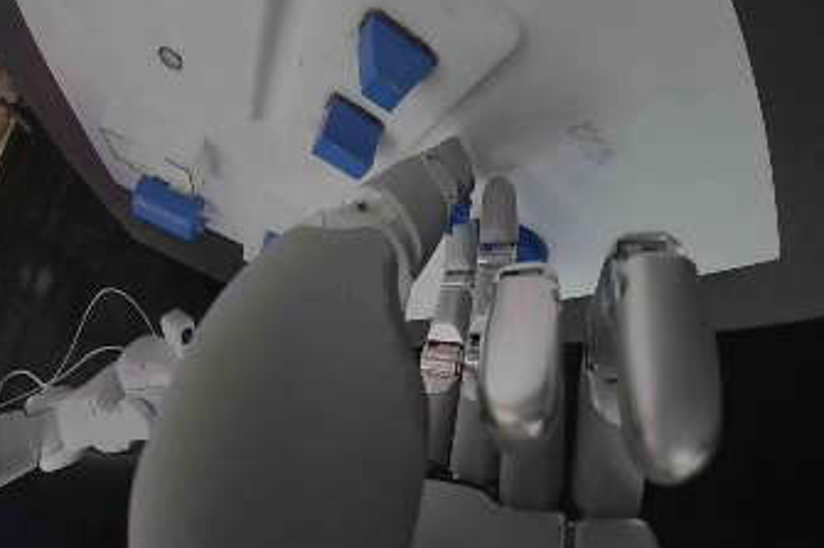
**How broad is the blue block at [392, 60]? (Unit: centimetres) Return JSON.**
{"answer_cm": 1.9}

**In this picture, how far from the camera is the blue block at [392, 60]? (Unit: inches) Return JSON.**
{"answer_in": 3.3}

